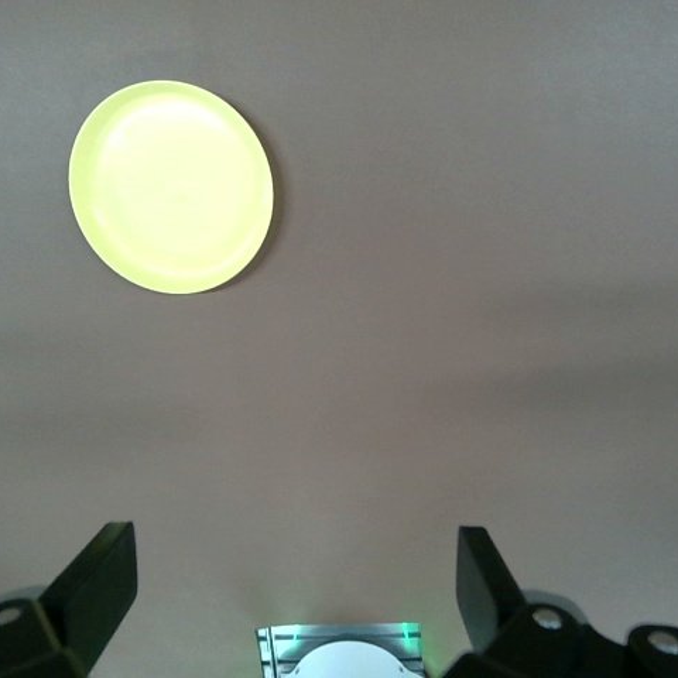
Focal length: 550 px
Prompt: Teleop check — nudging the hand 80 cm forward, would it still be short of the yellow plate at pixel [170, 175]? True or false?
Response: False

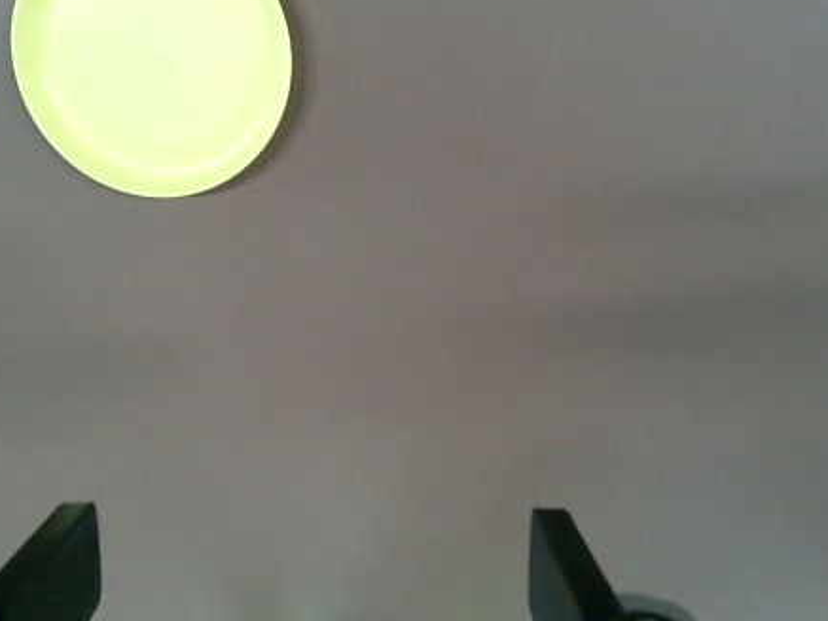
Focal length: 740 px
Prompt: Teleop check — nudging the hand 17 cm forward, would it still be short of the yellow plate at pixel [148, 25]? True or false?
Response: True

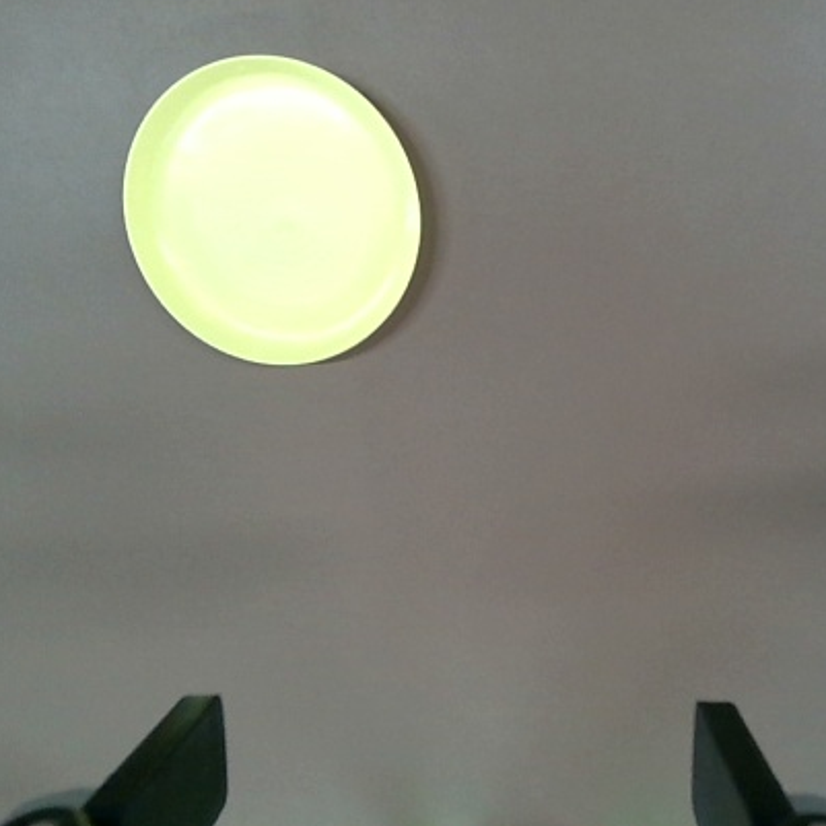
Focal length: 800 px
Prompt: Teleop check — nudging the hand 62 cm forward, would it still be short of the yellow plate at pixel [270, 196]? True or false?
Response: False

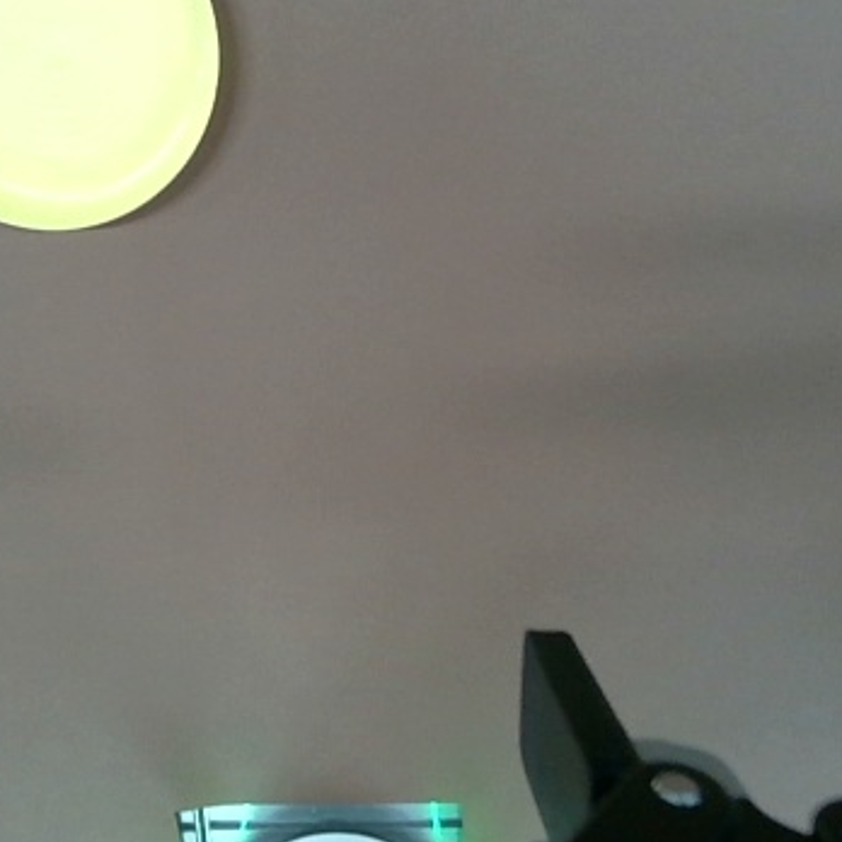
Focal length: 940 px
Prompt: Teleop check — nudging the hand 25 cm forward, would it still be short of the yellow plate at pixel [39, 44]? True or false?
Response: True

